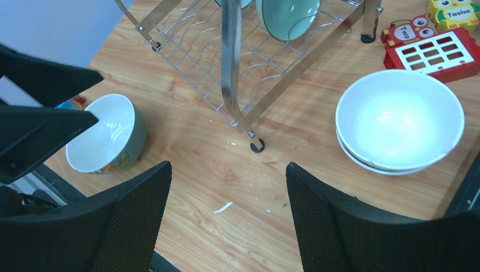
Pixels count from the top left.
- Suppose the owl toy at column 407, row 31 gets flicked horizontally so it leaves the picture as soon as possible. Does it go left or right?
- Right
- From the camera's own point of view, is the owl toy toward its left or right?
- Right
